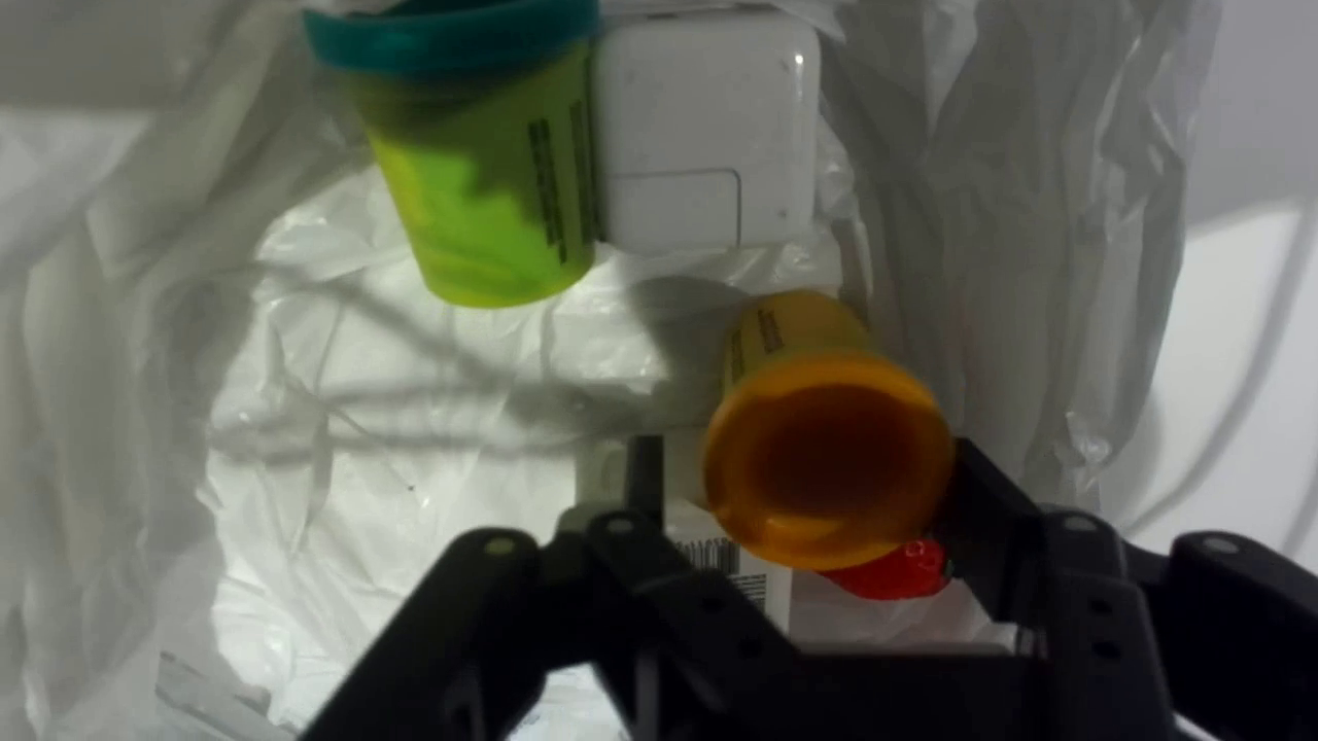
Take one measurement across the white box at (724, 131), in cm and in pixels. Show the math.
Real size ≈ 4.3 cm
Opposite edges: (595, 134), (816, 129)
Size in the image = √((816 − 595)² + (134 − 129)²) = 221 px
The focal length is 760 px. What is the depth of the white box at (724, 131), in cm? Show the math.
Distance from the camera = focal length × real size / size in the image = 760 × 4.3 / 221 = 14.8 cm
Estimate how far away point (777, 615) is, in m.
0.198
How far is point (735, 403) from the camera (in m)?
0.145
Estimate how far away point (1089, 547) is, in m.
0.117
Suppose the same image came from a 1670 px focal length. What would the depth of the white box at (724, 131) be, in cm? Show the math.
Distance from the camera = focal length × real size / size in the image = 1670 × 4.3 / 221 = 32.5 cm
